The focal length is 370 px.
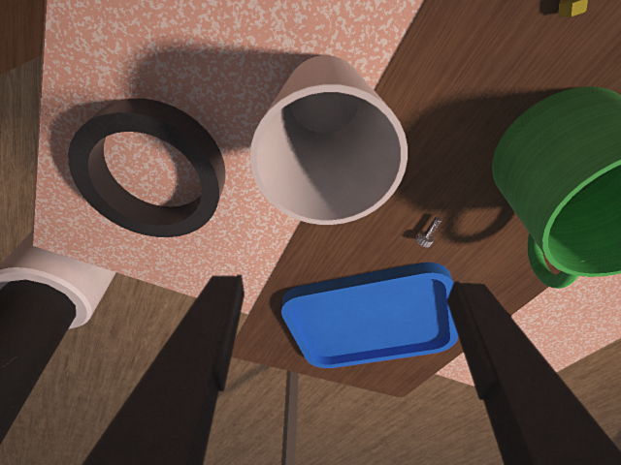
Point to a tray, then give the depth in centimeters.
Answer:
[373,316], 38.3 centimeters

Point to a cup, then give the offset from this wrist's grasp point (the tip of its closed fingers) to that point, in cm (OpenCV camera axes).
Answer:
(328, 145), offset (0.1, -7.3, 13.2)

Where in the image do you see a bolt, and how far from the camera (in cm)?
(427, 234), 30.3 cm

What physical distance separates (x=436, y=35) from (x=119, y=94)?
20.2cm

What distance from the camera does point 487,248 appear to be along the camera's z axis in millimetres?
324

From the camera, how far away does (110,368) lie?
2.050 m

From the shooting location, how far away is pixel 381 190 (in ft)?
0.619

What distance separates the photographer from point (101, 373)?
2084 millimetres

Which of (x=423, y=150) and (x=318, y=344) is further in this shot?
(x=318, y=344)

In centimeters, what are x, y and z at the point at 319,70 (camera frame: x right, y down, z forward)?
(0.5, -8.0, 18.1)

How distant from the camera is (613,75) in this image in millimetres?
229

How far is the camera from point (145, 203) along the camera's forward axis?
11.59 inches

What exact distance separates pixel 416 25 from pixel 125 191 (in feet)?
0.775

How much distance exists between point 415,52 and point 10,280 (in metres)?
0.378

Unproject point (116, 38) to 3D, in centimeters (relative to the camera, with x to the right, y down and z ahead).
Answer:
(-11.5, -11.6, 22.0)

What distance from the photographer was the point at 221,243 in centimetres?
32.5

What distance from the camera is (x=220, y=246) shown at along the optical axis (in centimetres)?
32.7

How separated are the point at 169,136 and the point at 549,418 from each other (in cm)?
23.3

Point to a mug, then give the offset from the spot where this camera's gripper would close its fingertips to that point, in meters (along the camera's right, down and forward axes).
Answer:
(555, 170), offset (0.125, -0.050, 0.095)

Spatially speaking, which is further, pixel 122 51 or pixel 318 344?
pixel 318 344

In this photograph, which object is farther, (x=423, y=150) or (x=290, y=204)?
(x=423, y=150)
